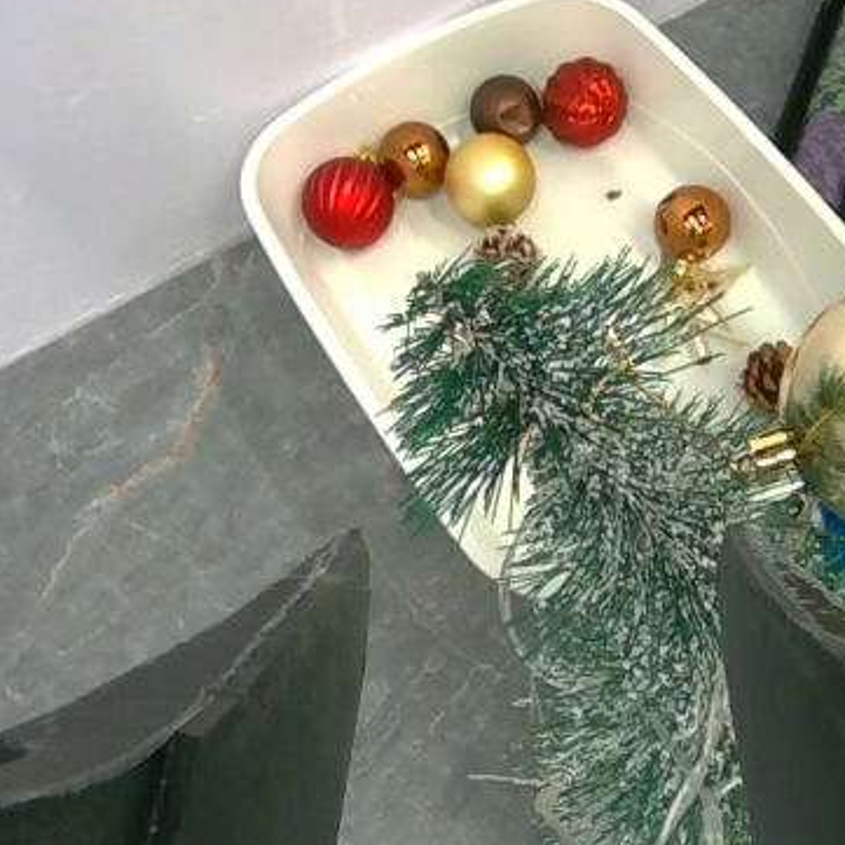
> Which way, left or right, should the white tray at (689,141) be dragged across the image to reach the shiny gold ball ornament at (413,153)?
left
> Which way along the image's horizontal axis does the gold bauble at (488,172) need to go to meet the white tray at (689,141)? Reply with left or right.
right
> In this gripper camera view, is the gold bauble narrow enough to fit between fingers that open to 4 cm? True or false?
false
